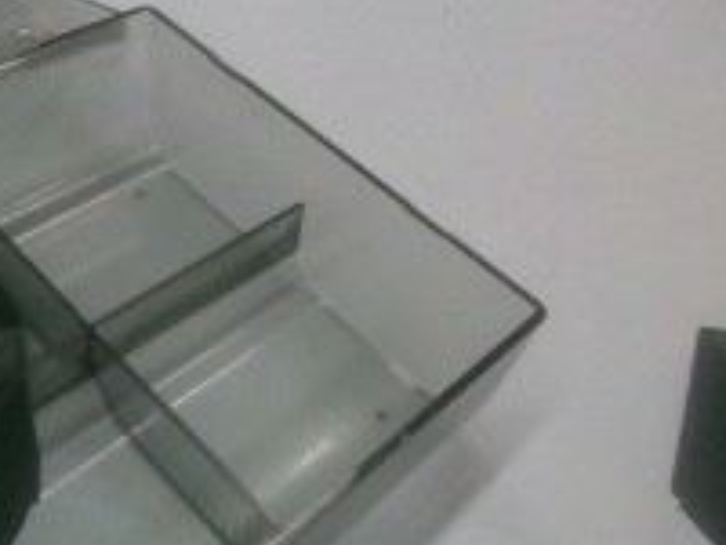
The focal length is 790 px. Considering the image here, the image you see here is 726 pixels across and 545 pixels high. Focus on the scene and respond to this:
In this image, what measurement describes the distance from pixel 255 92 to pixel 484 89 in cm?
12.1

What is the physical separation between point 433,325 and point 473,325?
0.46 inches

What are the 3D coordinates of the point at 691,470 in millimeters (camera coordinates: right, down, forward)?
(37, 23, 93)

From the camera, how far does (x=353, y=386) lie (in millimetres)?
184

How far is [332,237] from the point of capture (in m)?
0.184

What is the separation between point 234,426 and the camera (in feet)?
0.559

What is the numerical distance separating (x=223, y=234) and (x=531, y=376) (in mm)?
87

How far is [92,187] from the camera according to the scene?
20.7cm

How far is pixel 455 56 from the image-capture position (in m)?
0.288

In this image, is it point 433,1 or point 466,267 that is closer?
point 466,267

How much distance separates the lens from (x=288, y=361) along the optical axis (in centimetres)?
18.5

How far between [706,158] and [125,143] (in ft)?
0.624

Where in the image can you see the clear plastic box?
[364,274]

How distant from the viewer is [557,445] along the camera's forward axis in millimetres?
187

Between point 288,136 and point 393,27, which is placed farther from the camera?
point 393,27

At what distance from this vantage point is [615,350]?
0.695 ft

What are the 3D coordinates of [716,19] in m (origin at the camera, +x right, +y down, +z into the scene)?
(0.143, -0.102, 0.343)

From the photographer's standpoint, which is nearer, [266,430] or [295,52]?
[266,430]
